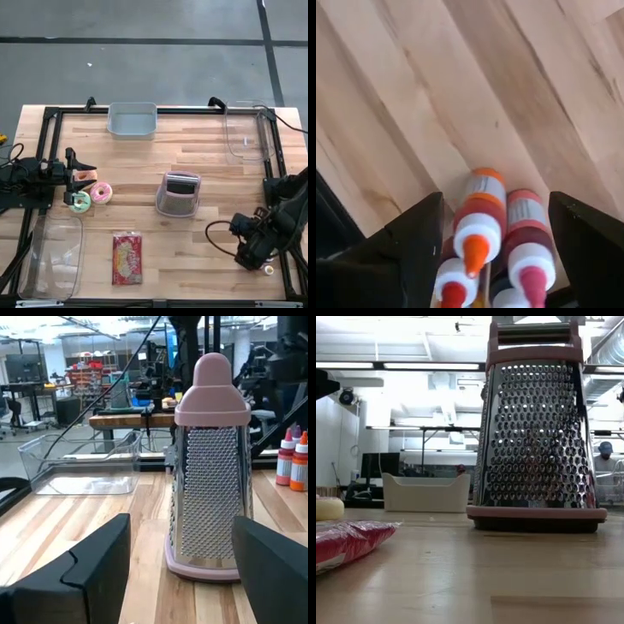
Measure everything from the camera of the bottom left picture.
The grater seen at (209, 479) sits 220 millimeters from the gripper's fingertips.
